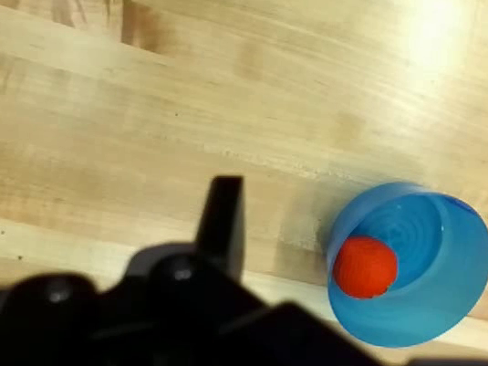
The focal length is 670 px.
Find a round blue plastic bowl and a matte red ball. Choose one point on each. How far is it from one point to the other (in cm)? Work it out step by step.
Round blue plastic bowl: at (411, 323), depth ~ 48.9 cm
Matte red ball: at (366, 266), depth ~ 44.9 cm
Difference across the image ~ 6.2 cm
Depth difference = 48.9 - 44.9 = 4.0 cm
Straight-line distance = sqrt(difference across the image**2 + depth difference**2) = sqrt(6.2**2 + 4.0**2) = 7.4 cm
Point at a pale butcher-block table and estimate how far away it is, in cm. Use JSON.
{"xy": [233, 95], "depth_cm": 43.2}
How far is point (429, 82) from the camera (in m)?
0.47
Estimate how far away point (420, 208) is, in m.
0.49
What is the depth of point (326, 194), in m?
0.47
